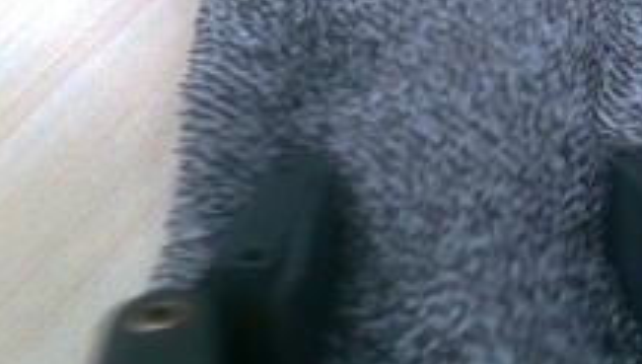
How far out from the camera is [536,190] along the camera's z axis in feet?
0.304

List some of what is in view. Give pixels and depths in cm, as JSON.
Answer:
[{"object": "cloth", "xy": [465, 75], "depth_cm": 10.1}]

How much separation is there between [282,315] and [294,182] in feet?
0.087

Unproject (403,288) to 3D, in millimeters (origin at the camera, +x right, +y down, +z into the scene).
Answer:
(12, 15, 89)

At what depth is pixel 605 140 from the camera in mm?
95

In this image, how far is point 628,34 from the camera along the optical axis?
3.92 inches

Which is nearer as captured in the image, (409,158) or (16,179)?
(409,158)

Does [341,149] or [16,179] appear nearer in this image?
[341,149]

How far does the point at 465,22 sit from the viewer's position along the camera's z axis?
10.7cm

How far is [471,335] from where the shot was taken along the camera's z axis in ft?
0.279

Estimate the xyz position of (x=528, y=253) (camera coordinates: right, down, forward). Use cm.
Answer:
(3.0, 1.0, 8.9)

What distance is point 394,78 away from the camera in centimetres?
10.5

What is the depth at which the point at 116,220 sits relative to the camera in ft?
0.416

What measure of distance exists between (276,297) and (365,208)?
2.9 cm

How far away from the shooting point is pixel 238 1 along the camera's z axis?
116 millimetres

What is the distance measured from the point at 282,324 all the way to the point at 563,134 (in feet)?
0.174
